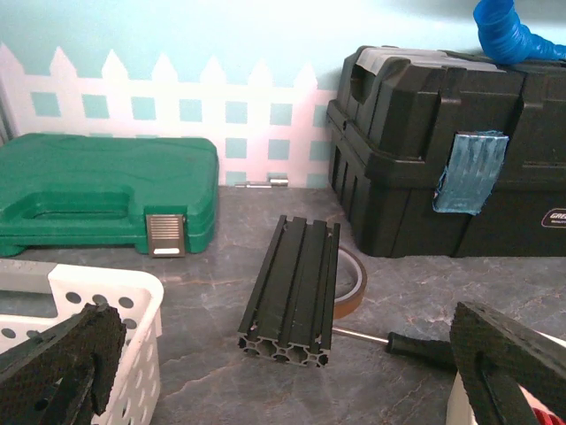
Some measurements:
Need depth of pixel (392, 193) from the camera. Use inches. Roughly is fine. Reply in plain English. The distance between the lens and pixel (392, 193) is 13 inches.
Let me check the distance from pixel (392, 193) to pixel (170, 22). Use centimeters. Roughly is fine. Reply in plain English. Pixel (170, 22) lies at a distance from pixel (392, 193) of about 32 centimeters.
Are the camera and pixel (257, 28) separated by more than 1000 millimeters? no
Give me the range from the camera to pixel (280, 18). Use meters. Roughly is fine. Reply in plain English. The estimated depth of pixel (280, 18) from the camera is 0.41 meters.
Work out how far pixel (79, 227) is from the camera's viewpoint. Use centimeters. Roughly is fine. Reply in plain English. Pixel (79, 227) has a depth from the camera of 32 centimeters.
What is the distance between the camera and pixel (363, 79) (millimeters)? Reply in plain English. The distance from the camera to pixel (363, 79) is 381 millimeters.
